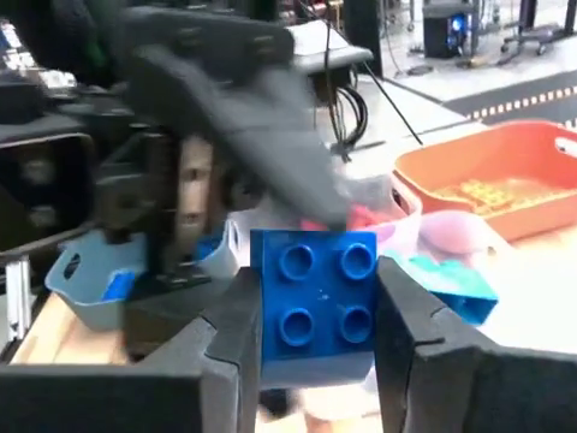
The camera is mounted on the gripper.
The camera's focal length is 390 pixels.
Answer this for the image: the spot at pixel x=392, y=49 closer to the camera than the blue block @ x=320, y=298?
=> no
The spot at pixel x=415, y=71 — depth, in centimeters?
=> 431.1 cm
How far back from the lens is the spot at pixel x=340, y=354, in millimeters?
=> 94 mm
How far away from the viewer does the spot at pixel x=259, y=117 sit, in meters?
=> 0.104 m
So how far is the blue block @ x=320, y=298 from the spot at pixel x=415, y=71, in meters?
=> 4.695 m
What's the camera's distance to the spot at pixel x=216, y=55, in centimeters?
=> 12.1 cm
